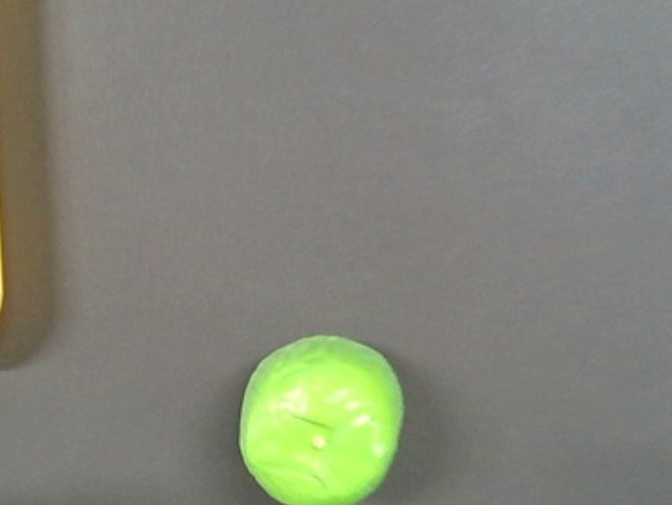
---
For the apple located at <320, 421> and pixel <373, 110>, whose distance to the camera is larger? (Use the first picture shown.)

pixel <373, 110>

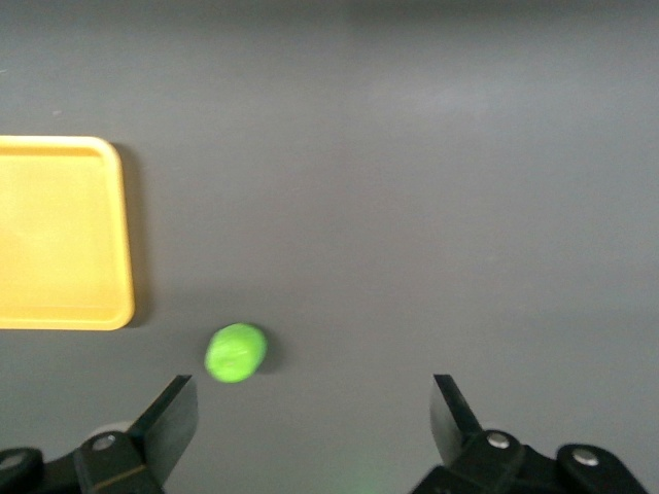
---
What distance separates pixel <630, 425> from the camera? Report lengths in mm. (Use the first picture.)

347

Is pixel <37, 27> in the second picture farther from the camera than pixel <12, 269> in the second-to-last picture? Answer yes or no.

Yes

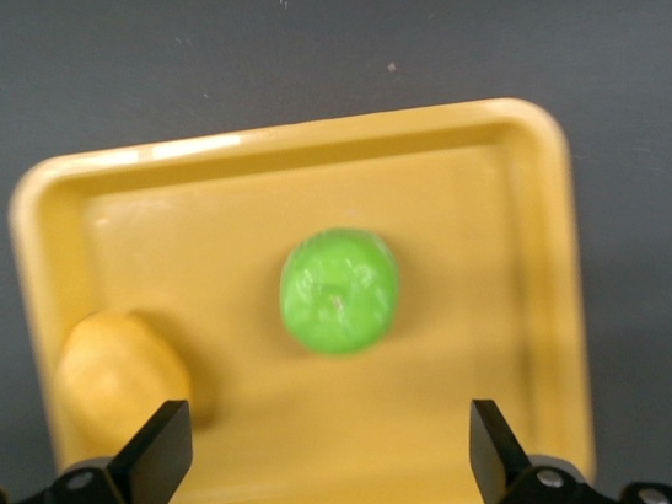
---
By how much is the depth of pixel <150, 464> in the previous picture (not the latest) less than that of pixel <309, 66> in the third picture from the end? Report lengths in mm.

229

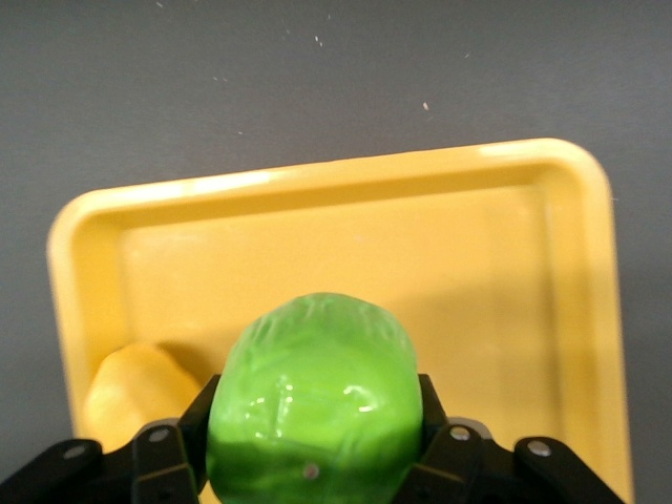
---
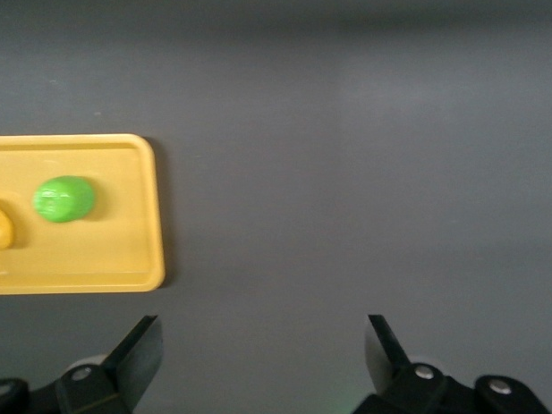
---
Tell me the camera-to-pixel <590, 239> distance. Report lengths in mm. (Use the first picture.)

346

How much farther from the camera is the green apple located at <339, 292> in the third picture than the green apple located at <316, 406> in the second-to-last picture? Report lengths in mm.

131

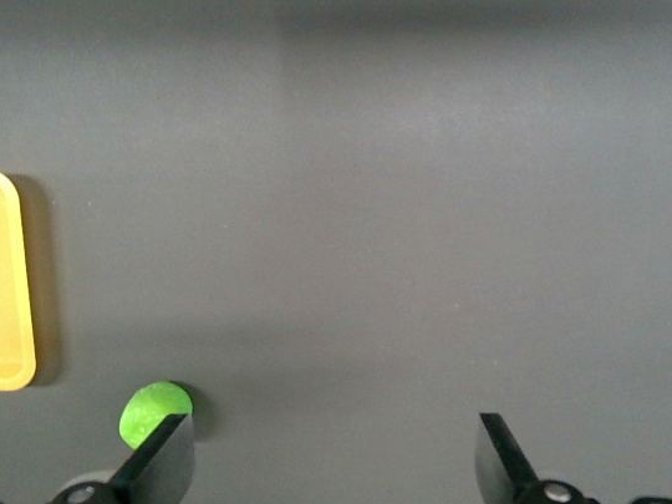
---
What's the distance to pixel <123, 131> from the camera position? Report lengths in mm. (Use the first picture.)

344

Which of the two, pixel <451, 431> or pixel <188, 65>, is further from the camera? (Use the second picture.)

pixel <188, 65>

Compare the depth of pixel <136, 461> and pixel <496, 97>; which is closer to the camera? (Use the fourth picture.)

pixel <136, 461>

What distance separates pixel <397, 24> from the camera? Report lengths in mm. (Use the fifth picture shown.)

534

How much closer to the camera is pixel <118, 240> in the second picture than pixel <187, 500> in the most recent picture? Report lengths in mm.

96

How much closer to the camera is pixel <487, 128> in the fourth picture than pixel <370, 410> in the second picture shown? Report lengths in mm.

349

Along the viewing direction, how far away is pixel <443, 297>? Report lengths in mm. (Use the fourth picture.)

265

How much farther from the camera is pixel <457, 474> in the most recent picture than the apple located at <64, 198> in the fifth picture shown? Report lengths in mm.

86

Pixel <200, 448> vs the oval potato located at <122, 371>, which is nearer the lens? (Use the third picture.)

oval potato located at <122, 371>

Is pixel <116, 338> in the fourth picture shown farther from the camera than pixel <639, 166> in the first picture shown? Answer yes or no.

No

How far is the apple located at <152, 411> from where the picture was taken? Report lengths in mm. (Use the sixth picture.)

552

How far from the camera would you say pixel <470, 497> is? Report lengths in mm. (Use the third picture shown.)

314

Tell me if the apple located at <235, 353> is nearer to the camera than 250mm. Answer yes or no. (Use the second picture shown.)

No

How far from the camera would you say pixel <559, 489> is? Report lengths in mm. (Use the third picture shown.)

98

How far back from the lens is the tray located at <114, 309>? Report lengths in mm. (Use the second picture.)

581

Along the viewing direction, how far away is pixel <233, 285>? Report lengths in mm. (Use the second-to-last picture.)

621

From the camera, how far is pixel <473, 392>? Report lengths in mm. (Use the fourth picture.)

268

